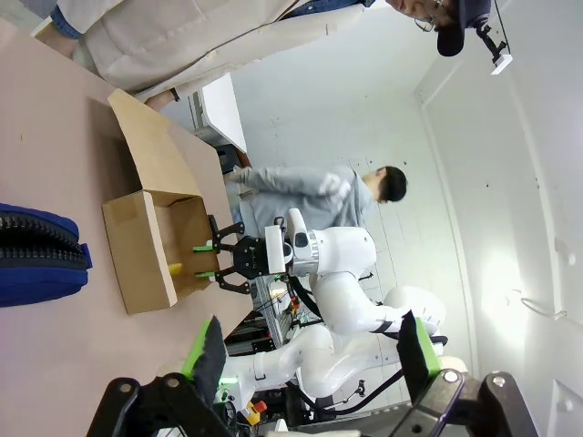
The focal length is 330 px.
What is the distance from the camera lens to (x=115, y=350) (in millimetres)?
413

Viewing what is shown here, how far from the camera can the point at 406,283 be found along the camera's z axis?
3.401 m

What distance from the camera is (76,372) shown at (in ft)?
1.064

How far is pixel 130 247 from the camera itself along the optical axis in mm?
467

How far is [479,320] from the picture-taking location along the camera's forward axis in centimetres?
309.4

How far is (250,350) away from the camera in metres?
2.081

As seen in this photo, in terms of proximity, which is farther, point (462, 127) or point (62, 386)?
point (462, 127)

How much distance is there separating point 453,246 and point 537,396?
1.885 m

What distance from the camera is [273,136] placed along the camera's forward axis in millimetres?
3417

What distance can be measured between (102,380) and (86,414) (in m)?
0.061

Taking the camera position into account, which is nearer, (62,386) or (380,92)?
(62,386)

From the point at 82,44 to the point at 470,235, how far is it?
3389mm

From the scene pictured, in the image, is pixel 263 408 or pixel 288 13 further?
pixel 263 408

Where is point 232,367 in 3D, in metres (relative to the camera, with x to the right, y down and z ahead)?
(-0.183, 0.449, 0.955)

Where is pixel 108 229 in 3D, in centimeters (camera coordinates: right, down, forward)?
(-29.0, 1.0, 47.1)

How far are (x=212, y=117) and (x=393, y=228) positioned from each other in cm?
262.6

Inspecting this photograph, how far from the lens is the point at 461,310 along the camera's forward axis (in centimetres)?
337.1
